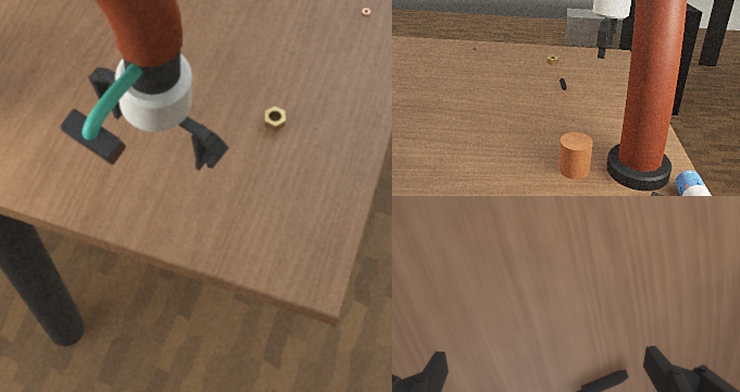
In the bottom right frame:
Looking through the camera, the plug at (601, 384) is about twenty-seven centimetres away.
From the surface at (597, 353) to the plug at (601, 384) it is three centimetres.
The camera's distance to the surface at (581, 347) is greater than its distance to the surface at (500, 233) by five centimetres.
The camera is separated from the surface at (597, 353) by twenty-seven centimetres.
